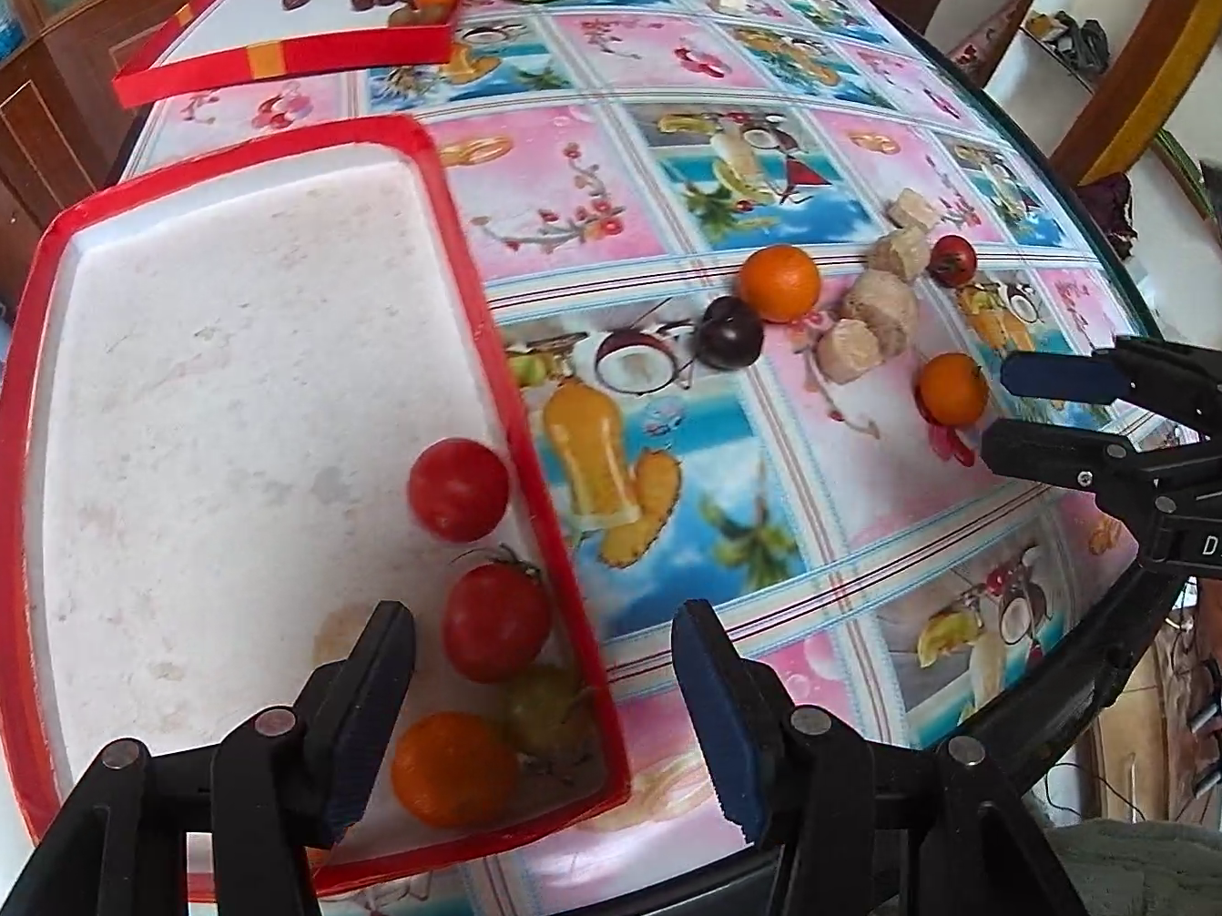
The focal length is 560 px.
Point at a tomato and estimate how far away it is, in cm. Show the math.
Location: (456, 479)
Opposite edges: (412, 466), (504, 512)
Size in pixels = √((504 − 412)² + (512 − 466)²) = 103 px
Physical size ≈ 3.1 cm
Distance = focal length × physical size / size in pixels = 560 × 3.1 / 103 = 16.9 cm
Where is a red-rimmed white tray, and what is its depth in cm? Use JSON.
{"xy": [249, 330], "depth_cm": 20.2}
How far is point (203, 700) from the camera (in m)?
0.148
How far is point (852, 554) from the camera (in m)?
0.189
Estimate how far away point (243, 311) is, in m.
0.205
